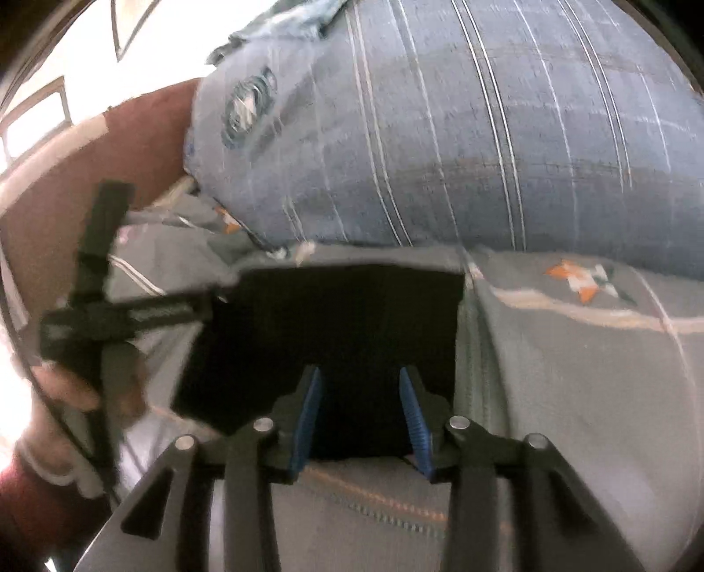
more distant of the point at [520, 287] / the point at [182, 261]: the point at [182, 261]
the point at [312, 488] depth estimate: 133 mm
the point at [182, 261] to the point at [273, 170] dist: 216 mm
